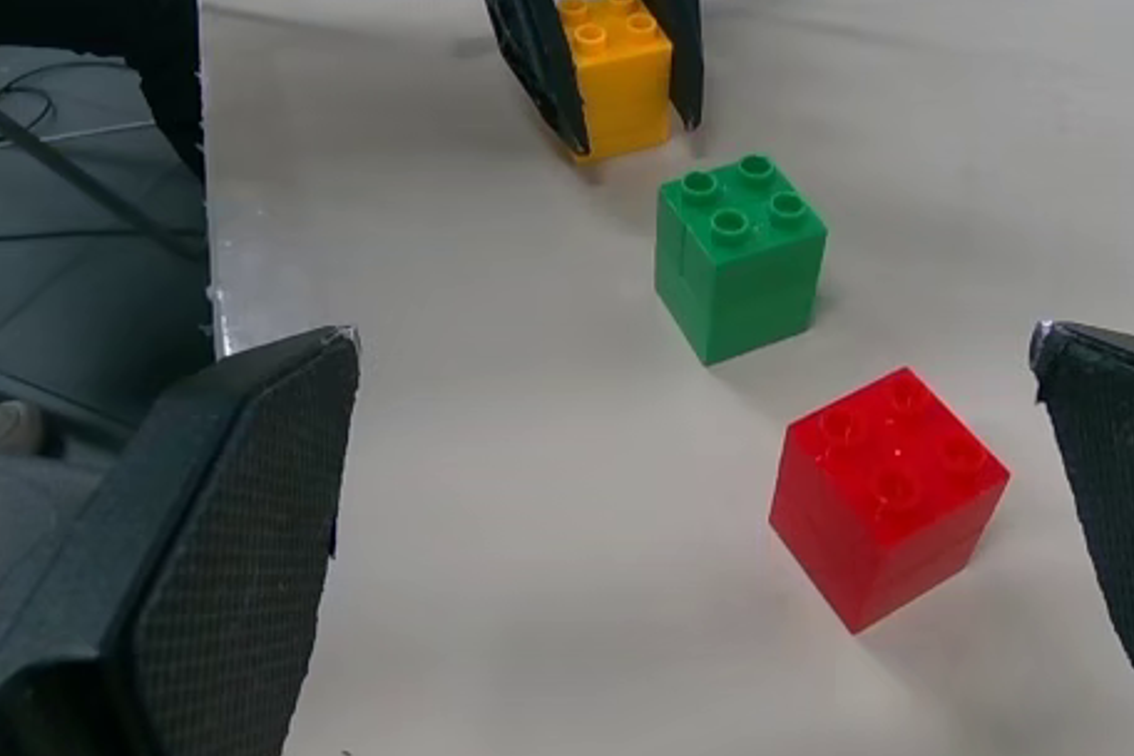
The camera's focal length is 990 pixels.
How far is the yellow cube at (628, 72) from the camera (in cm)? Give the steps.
Real size: about 2.8 cm
Endpoints: (577, 78), (671, 68)
Size in the image = sqrt((671 - 577)^2 + (78 - 68)^2) = 95 px
Distance from the camera = focal length * real size / size in the image = 990 * 2.8 / 95 = 29.2 cm
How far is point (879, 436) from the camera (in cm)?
18.2
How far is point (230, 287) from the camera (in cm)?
25.9
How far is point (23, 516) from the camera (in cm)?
34.8
